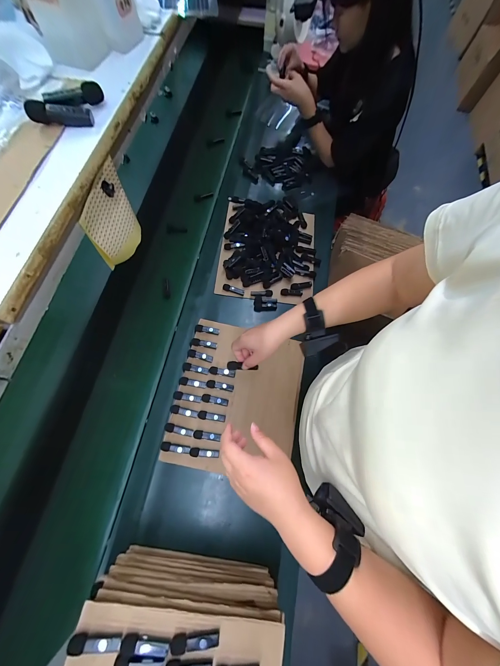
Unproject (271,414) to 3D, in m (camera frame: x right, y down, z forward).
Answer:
(0.049, 0.190, 0.573)

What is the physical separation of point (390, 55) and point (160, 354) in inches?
39.70

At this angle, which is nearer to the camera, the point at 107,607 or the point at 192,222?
the point at 107,607

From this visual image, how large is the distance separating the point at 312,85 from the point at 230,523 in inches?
54.34

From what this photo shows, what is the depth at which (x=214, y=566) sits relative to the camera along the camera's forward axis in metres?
0.489

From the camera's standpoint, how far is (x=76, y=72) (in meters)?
0.325

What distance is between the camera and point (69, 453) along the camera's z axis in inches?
24.15

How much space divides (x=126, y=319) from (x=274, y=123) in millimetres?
956

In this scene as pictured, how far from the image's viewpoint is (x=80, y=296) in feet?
2.209

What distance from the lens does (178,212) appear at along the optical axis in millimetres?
794

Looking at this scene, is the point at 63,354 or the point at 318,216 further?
the point at 318,216

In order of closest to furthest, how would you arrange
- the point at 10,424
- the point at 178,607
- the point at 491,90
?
the point at 178,607 < the point at 10,424 < the point at 491,90

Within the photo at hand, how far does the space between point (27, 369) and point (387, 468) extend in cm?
78.6

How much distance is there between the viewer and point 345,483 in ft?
1.046

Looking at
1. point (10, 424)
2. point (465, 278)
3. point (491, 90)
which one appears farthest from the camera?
point (491, 90)

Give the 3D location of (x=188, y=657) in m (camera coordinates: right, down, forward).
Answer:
(-0.087, 0.457, 0.348)

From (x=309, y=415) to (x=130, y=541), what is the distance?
0.460 m

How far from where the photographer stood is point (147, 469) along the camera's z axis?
1.893 ft

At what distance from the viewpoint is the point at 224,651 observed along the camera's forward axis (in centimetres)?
35.9

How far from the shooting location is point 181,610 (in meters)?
0.369

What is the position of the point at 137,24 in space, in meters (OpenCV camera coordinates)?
(-0.153, -0.421, 0.336)

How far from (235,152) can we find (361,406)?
1047mm

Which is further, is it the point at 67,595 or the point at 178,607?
the point at 67,595
